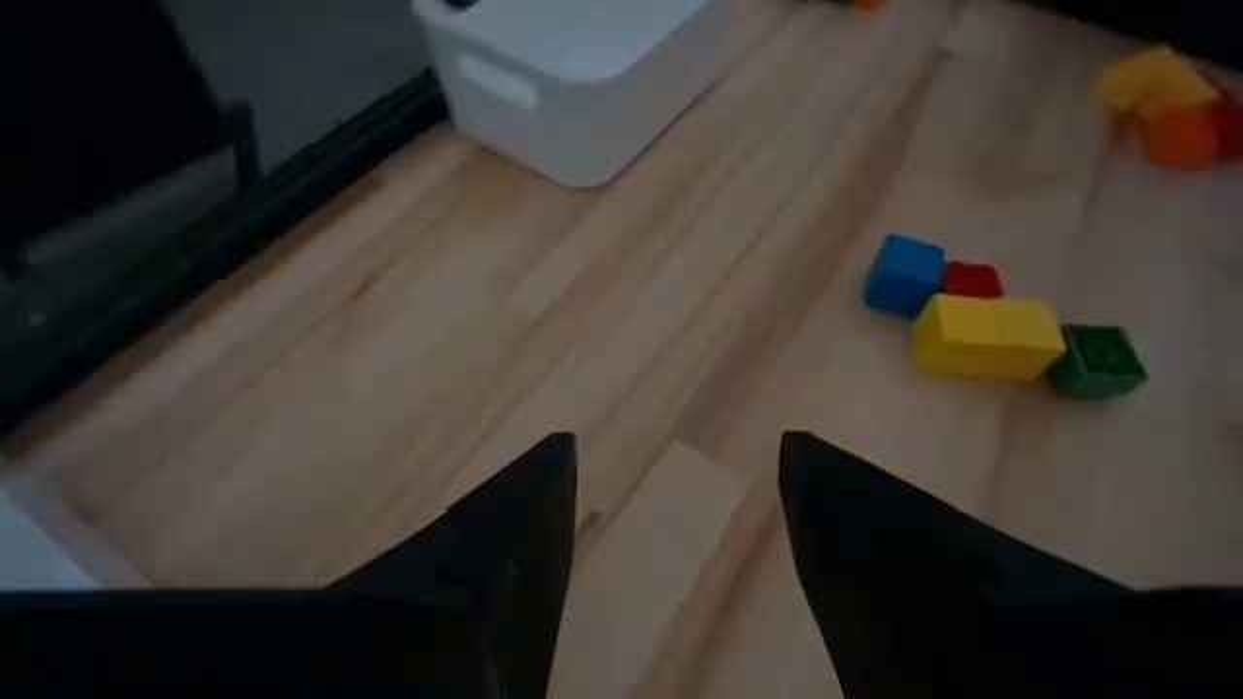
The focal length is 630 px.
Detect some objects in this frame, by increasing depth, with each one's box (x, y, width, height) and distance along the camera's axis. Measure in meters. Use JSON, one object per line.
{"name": "yellow toy block", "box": [913, 293, 89, 84], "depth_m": 0.307}
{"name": "yellow toy block", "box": [994, 299, 72, 82], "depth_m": 0.310}
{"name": "green toy block", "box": [1047, 324, 101, 76], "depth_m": 0.311}
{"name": "white plastic bin", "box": [414, 0, 320, 186], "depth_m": 0.329}
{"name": "blue toy block", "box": [864, 233, 82, 87], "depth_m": 0.330}
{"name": "red toy block", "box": [942, 262, 62, 37], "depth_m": 0.340}
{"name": "orange toy block", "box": [1142, 109, 78, 62], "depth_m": 0.427}
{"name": "yellow toy block", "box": [1097, 47, 123, 71], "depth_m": 0.454}

